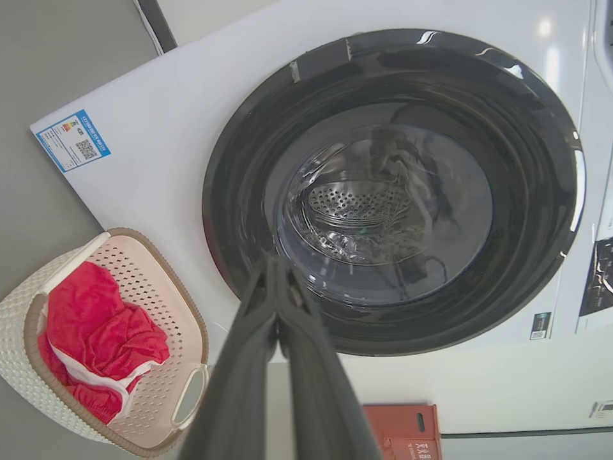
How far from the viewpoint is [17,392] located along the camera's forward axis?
380 mm

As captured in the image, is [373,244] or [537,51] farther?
[373,244]

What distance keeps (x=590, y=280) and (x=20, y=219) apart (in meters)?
0.903

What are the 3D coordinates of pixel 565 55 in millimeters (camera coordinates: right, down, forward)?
(281, -190, 356)

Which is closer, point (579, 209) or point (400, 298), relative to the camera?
point (579, 209)

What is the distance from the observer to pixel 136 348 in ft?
1.649

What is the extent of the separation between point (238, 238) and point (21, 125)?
0.402 m

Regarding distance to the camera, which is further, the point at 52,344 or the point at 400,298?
the point at 400,298

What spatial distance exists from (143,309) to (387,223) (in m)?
0.469

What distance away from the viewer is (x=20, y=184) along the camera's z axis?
44.9 centimetres

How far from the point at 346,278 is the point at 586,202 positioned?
376mm

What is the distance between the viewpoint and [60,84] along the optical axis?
1.823 feet

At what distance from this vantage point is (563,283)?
51.8 centimetres

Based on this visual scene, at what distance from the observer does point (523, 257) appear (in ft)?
1.560

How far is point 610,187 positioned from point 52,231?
835 millimetres

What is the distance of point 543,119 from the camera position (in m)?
0.379

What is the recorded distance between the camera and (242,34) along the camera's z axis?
359 mm

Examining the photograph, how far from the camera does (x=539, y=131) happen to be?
38.7 centimetres

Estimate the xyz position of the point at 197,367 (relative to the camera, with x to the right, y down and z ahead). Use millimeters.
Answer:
(-215, 270, 589)

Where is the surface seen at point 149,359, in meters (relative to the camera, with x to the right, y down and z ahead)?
(-0.271, 0.223, 0.507)

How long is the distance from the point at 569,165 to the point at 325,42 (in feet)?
1.088
